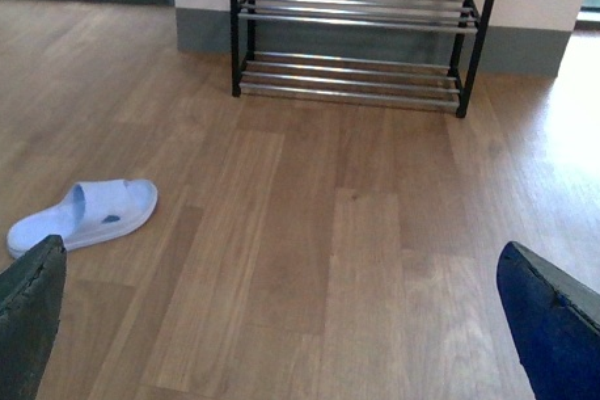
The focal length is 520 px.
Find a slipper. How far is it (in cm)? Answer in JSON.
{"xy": [98, 210], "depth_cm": 82.9}
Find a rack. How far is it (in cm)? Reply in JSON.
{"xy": [366, 81], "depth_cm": 126.3}
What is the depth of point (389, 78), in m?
1.28
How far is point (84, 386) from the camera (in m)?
0.62
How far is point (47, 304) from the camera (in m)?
0.09
